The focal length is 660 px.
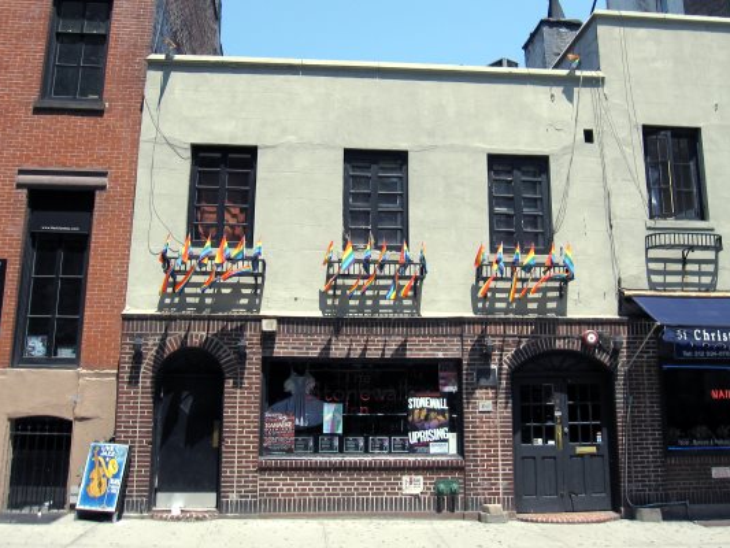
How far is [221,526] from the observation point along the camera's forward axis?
30.1 feet

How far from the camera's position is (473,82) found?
11.3 meters

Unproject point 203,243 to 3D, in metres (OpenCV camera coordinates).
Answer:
(-2.59, -0.49, 10.59)

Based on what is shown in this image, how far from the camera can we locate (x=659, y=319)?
977 centimetres

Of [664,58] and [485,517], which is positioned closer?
[485,517]

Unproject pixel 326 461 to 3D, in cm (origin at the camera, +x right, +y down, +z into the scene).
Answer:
(-58, 283, 995)

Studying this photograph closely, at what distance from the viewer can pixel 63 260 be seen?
1062 cm

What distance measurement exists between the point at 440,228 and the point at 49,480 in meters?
7.12

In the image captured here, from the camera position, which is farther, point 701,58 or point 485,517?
point 701,58

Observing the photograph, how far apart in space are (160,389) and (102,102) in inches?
188

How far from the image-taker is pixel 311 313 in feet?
33.9

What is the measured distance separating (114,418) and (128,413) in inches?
11.2

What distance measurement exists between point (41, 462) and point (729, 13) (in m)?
21.2

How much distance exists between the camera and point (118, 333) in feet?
33.3

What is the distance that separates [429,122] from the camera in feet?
36.4

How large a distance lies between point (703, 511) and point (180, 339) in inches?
336

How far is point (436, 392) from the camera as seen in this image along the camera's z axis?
10.5 meters

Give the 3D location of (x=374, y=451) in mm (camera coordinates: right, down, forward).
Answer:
(152, 2773, 10273)

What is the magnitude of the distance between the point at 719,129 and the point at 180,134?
9.27 metres

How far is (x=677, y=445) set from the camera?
10.3m
